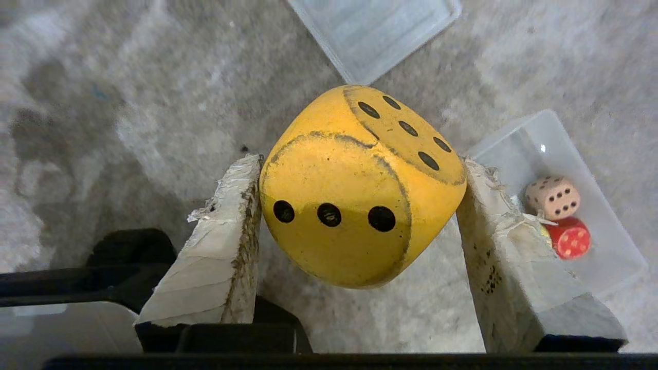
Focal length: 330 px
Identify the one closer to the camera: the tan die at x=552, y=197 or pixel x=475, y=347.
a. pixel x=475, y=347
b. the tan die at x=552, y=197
b.
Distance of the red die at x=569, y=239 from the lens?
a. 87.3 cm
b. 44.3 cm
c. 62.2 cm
b.
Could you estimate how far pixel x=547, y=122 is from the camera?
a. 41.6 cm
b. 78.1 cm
a.
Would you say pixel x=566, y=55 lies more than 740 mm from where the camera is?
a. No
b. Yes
a.
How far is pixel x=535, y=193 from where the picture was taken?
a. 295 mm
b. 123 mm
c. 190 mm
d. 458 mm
d.
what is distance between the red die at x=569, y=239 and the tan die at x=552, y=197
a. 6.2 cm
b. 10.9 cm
a.
